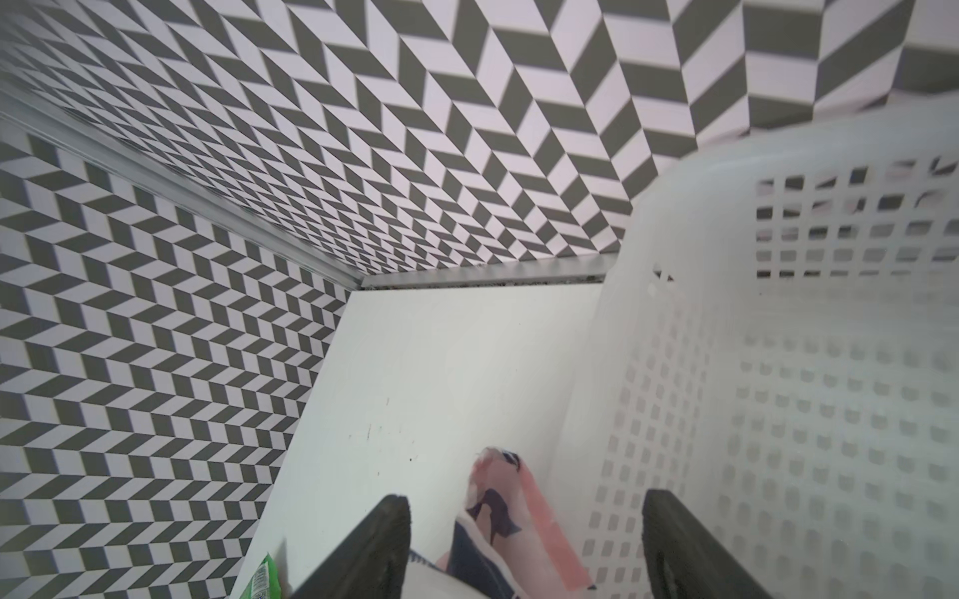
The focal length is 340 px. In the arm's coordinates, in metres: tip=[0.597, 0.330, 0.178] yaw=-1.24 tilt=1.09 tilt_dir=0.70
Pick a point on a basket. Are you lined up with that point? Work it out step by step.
Basket: pixel (778, 363)
Spot straight below the gripper: (637, 503)
Offset right in the image ≈ 0.092 m
Offset up in the image ≈ 0.067 m
Image right, in the arm's axes = (cos(yaw), sin(yaw)) = (cos(-1.24), sin(-1.24)) = (0.325, -0.946)
Image up, in the arm's axes = (-sin(yaw), cos(yaw)) = (0.946, 0.325)
Move = offset right × image right + offset up × image up = 0.092 × (0.325, -0.946) + 0.067 × (0.946, 0.325) = (0.093, -0.065) m
Goal = tip + move = (0.597, 0.330) + (0.093, -0.065) = (0.690, 0.265) m
Distance to move = √(0.093² + (-0.065)²) = 0.113 m
Lined up (within 0.02 m)? 0.113 ≥ 0.02, so no
